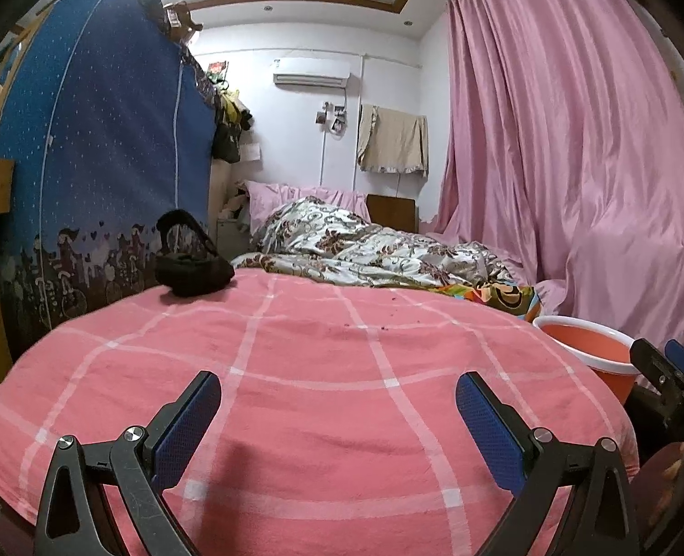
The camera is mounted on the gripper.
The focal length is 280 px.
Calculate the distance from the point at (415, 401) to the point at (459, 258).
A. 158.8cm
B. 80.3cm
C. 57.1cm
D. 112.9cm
D
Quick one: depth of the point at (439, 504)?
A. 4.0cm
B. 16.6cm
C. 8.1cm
C
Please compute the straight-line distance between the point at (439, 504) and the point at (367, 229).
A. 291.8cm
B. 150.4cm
B
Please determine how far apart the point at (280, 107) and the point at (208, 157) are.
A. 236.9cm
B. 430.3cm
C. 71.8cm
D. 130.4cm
D
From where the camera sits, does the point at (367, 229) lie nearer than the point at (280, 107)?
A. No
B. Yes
B
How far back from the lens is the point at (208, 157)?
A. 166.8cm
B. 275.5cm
A
